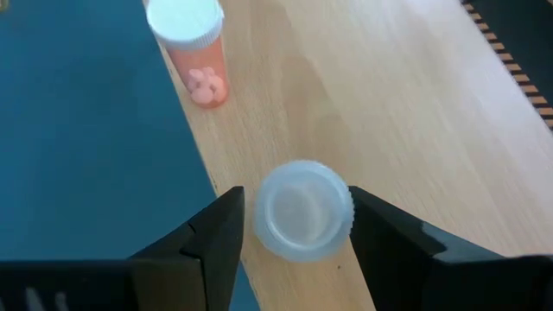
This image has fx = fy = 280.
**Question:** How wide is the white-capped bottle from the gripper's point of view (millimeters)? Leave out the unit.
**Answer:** 33

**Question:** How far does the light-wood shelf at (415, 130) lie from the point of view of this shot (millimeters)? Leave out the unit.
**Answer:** 159

